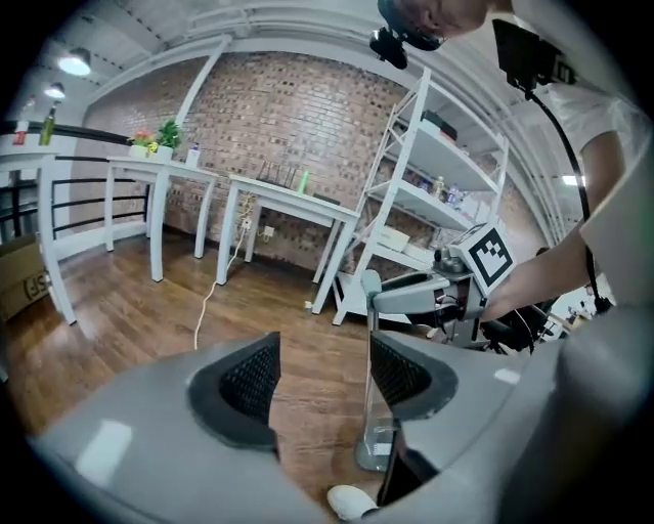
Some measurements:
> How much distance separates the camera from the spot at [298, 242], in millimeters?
That's 1496 millimeters.
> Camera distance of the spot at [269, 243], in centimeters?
It's about 148.2 centimeters away.
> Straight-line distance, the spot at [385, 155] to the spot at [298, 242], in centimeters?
Roughly 118.5 centimeters in a straight line.
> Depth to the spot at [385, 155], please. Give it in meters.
I'd say 1.221 meters.
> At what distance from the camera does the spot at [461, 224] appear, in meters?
Maybe 0.894 meters.
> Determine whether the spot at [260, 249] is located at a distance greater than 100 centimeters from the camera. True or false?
True
